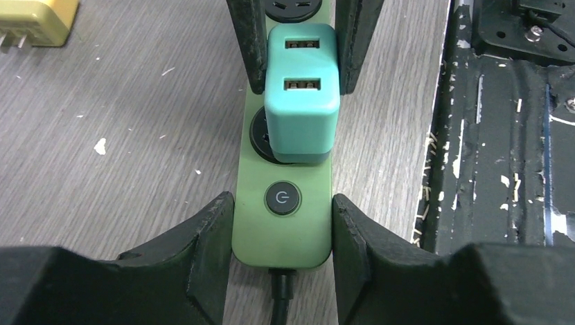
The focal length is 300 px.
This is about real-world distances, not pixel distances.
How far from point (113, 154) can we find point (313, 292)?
0.14 meters

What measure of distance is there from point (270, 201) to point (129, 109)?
4.68 inches

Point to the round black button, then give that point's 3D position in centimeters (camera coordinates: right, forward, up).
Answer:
(280,198), at (-0.3, 13.4, -1.6)

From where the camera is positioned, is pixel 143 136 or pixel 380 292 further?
pixel 143 136

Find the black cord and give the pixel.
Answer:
(281,302)

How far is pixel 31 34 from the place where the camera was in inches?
7.58

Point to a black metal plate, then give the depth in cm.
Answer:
[504, 135], 18.7 cm

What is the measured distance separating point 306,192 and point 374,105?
0.295 feet

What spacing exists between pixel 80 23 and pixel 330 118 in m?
0.21

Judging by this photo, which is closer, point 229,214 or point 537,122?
point 229,214

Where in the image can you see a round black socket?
[258,135]

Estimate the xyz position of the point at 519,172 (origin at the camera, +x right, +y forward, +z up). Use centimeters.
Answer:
(13.9, 17.8, -0.6)

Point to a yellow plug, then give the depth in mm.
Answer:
(30, 21), 185 mm

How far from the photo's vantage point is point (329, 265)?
0.16 m

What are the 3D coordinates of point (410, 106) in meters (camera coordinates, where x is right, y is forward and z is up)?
(0.080, 0.194, 0.037)

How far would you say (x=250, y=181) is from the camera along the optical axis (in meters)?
0.14

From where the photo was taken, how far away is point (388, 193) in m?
0.17

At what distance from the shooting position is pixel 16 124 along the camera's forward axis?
0.18m

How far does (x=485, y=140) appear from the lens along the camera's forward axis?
18.5cm

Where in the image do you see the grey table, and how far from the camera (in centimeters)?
(117,135), 18.2 centimeters

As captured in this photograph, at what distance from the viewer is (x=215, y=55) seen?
8.06 inches

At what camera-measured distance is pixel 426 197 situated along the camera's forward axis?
0.569 ft

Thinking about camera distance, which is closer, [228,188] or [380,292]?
[380,292]
